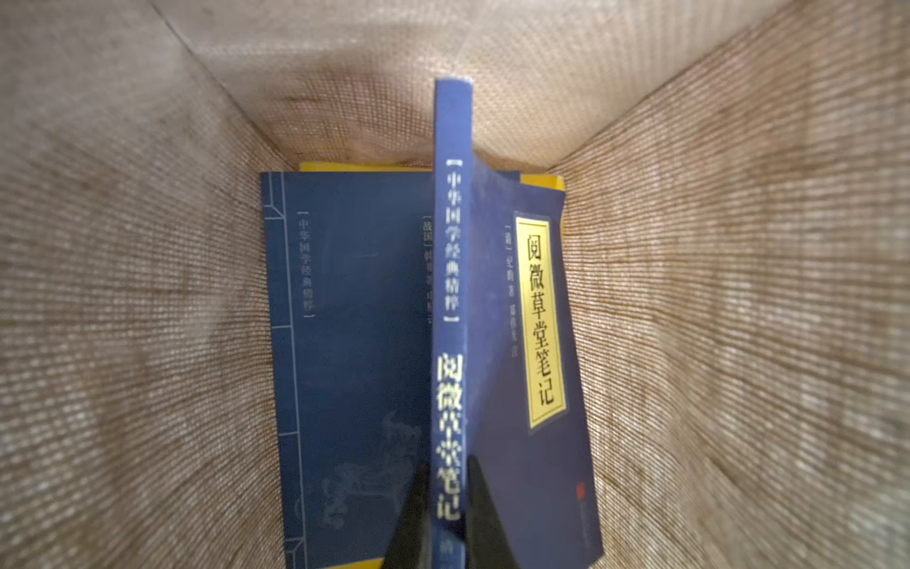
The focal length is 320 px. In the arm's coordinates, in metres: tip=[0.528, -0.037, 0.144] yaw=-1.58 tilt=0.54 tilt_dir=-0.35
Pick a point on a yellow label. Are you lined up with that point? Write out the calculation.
Yellow label: pixel (532, 230)
Spot straight below the gripper: (447, 471)
Offset right in the picture ≈ 0.045 m
Offset up in the picture ≈ 0.077 m
Picture right, in the arm's axes = (cos(yaw), sin(yaw)) = (cos(-1.58), sin(-1.58)) = (-0.009, -1.000)
Picture up, in the arm's axes = (-sin(yaw), cos(yaw)) = (1.000, -0.009)
Move = offset right · picture right + offset up · picture up = 0.045 · (-0.009, -1.000) + 0.077 · (1.000, -0.009) = (0.077, -0.046) m
Target = tip + move = (0.528, -0.037) + (0.077, -0.046) = (0.605, -0.083) m
Length of the move = √(0.077² + (-0.046)²) = 0.090 m
Lined up (within 0.02 m)? 0.090 ≥ 0.02, so no
